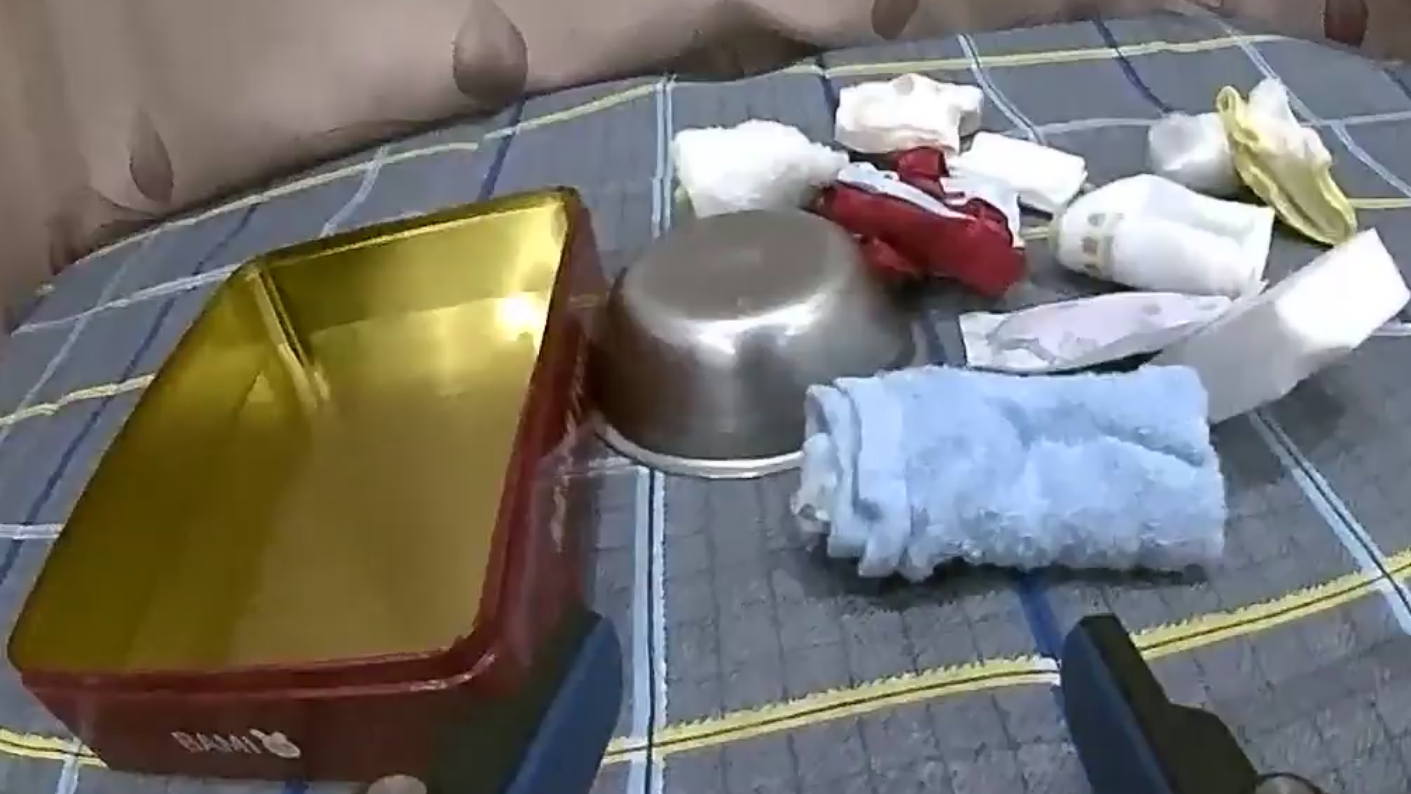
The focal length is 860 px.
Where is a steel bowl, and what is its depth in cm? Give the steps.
Location: (740, 312)
Edge pixels: (620, 450), (850, 238)
Size in the image = sqrt((850 - 620)^2 + (450 - 238)^2) = 313 px
Physical size ≈ 10.9 cm
Depth = focal length * physical size / size in the image = 860 * 10.9 / 313 = 29.9 cm
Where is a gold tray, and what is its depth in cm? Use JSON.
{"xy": [295, 496], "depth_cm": 27.7}
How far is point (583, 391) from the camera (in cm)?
28.6
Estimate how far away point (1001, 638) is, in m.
0.213
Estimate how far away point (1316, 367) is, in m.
0.223
